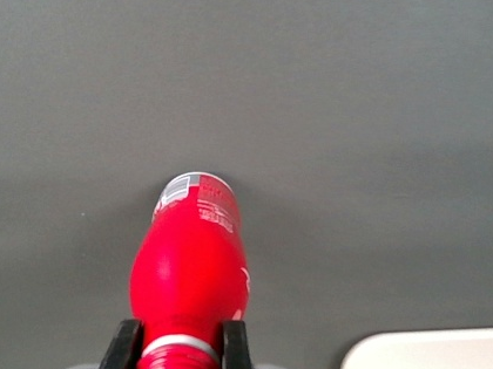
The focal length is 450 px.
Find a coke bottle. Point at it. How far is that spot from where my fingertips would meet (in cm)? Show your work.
Where the fingertips would meet: at (176, 345), depth ≈ 15.5 cm
Coke bottle: at (182, 282), depth ≈ 16.1 cm
Ahead = object depth - fingertip depth = 16.1 - 15.5 = 0.6 cm
Right of the fingertips ≈ 0.2 cm
Down from the fingertips ≈ -2.0 cm
Total distance = √(ahead² + right² + down²) = √(0.6² + 0.2² + (-2.0)²) = 2.1 cm
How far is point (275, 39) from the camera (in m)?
0.262
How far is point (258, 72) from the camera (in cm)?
26.7
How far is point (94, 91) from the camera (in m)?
0.267
